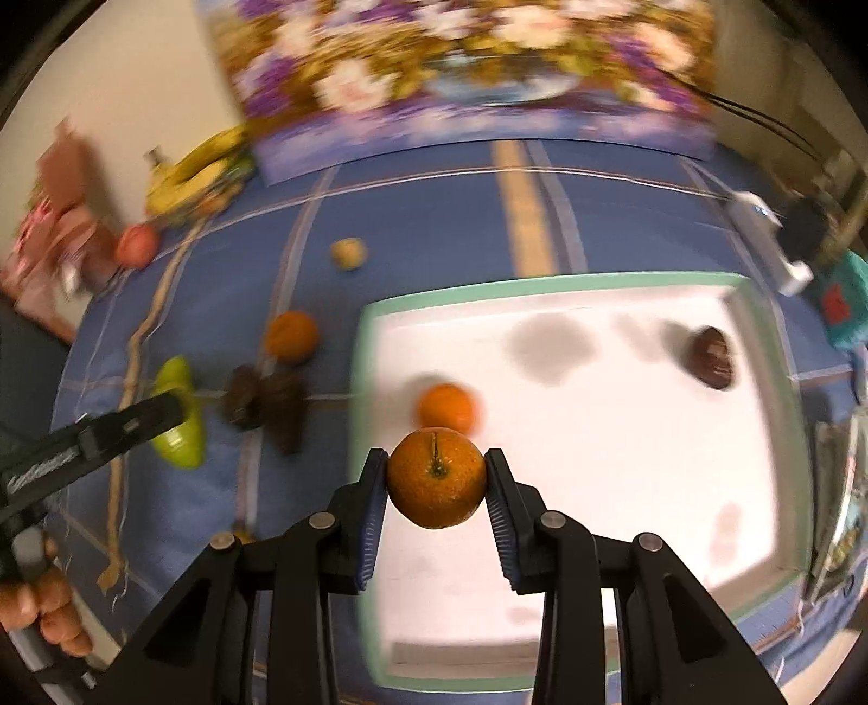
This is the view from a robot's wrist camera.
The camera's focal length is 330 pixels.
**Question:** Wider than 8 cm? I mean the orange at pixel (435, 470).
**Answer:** Nope.

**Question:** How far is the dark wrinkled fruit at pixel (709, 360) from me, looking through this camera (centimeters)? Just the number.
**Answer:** 15.3

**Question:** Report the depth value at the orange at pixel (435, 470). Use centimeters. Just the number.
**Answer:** 10.3

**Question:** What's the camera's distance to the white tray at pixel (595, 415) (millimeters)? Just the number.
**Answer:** 179

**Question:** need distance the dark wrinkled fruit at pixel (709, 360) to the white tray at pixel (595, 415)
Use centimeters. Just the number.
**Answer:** 8.6

